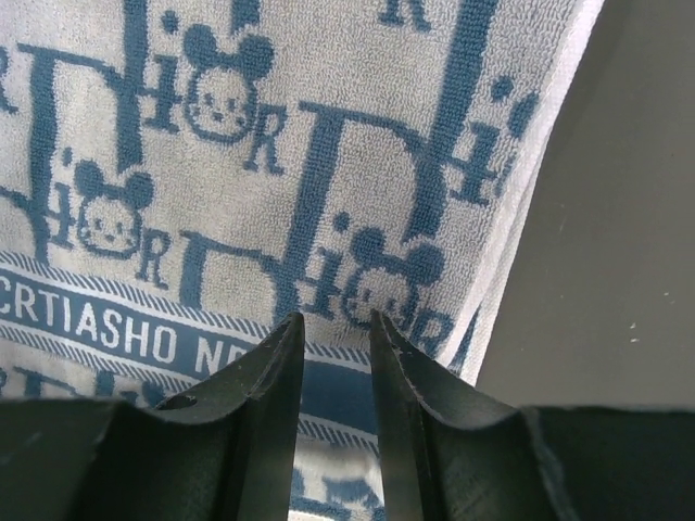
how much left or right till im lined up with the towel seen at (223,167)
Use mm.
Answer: From here, 41 mm to the left.
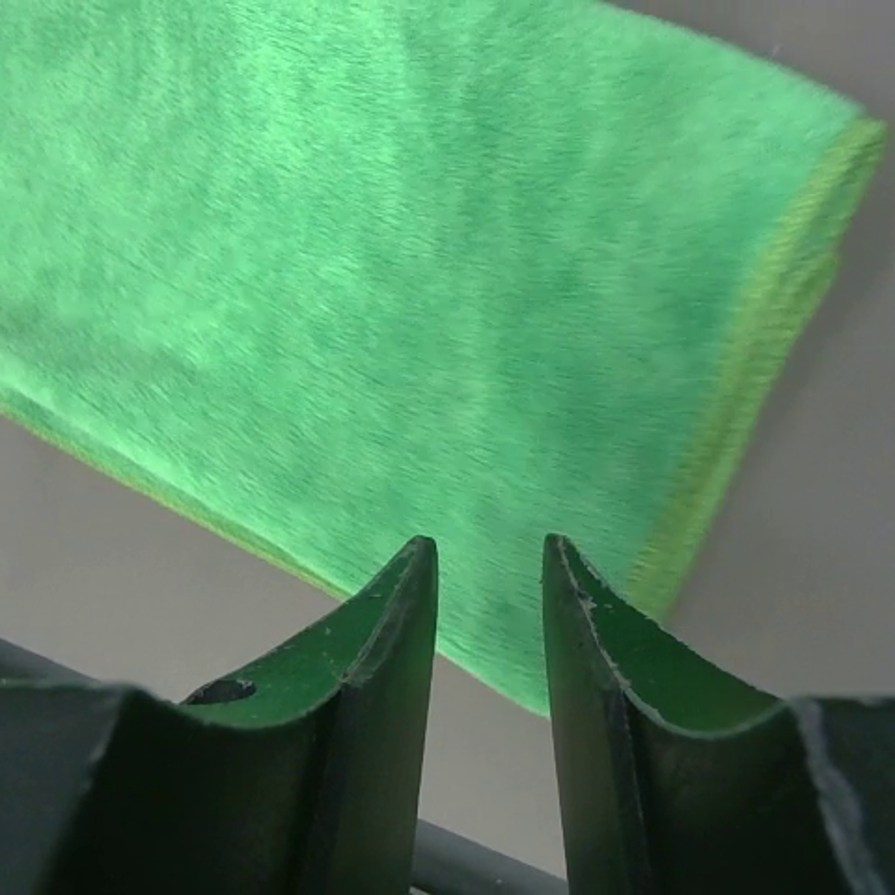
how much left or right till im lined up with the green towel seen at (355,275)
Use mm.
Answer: From here, 36 mm to the left.
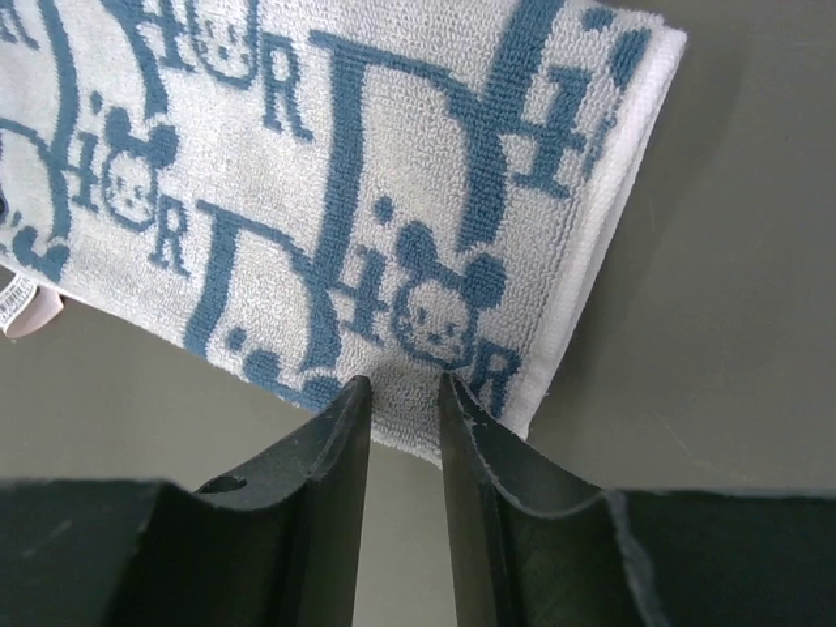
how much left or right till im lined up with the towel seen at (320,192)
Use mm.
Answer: From here, 23 mm to the left.
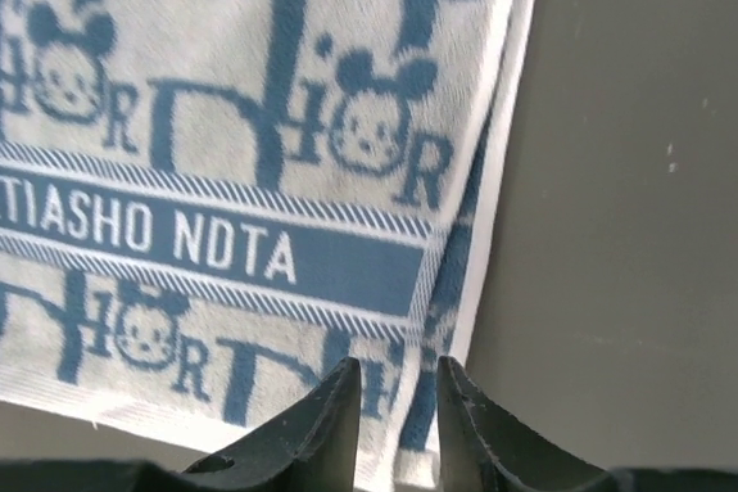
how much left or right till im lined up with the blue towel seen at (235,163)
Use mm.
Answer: From here, 54 mm to the left.
